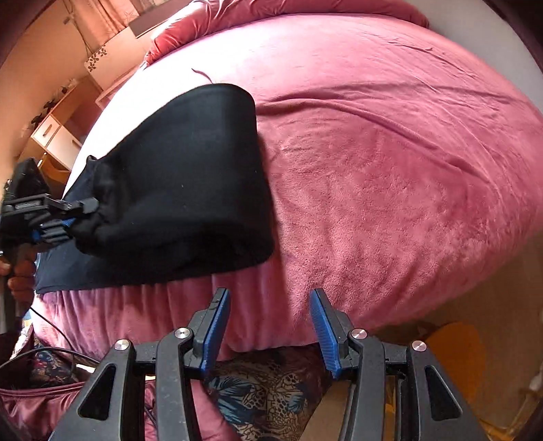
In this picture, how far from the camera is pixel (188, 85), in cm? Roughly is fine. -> 36 cm.
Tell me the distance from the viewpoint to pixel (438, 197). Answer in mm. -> 149 mm.
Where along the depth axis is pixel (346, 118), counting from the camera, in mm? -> 210 mm.
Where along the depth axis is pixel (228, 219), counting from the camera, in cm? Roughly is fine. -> 13 cm.
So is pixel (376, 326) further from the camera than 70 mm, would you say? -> Yes.
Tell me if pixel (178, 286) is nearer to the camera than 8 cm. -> No.
